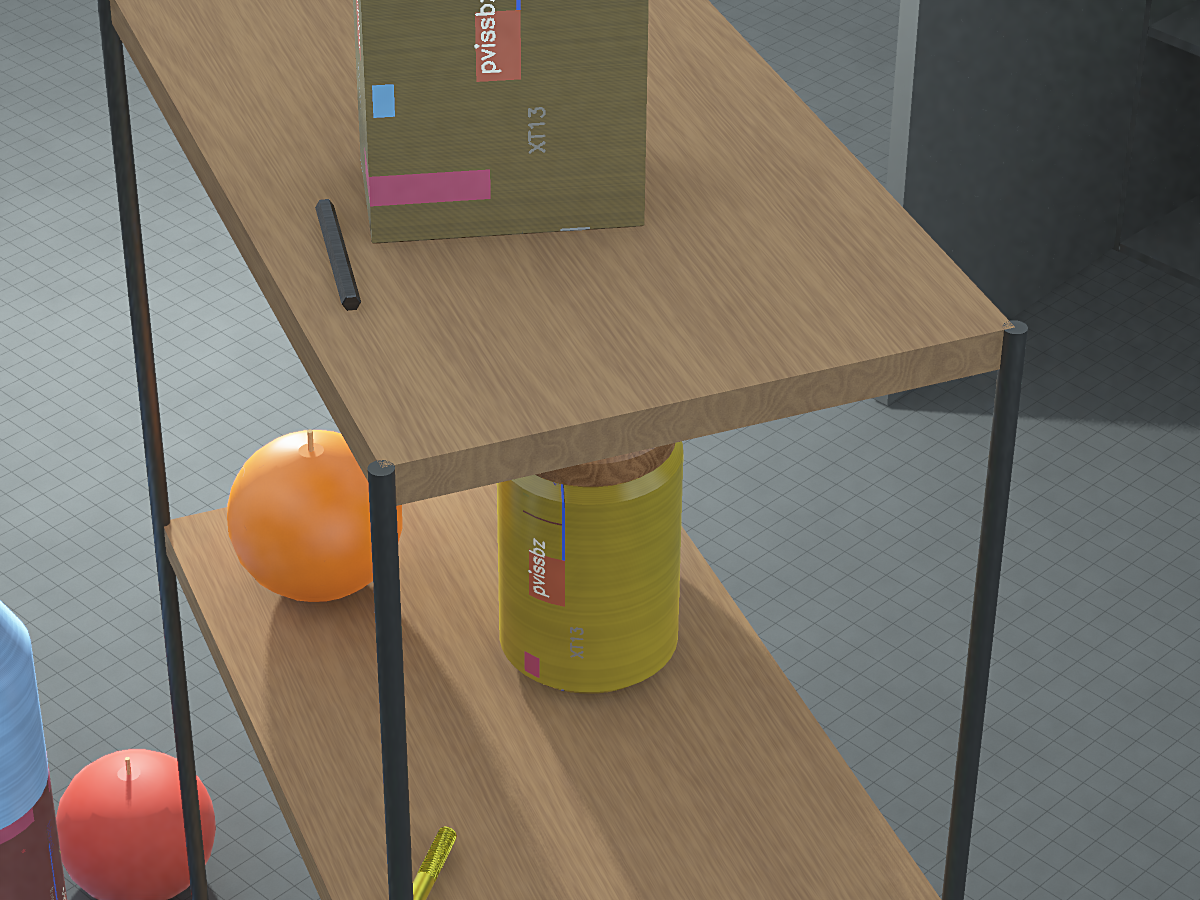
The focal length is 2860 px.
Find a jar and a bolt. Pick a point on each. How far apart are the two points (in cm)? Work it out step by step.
Jar: pixel (592, 570), depth ≈ 117.6 cm
Bolt: pixel (433, 863), depth ≈ 112.5 cm
Difference across the image ≈ 12.9 cm
Depth difference = 117.6 − 112.5 = 5.1 cm
Straight-line distance = √(difference across the image² + depth difference²) = √(12.9² + 5.1²) = 13.9 cm
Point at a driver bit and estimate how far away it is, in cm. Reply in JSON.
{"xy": [338, 255], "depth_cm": 98.1}
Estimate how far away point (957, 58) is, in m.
1.794
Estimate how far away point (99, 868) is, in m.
1.480
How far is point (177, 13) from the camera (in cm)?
114.0
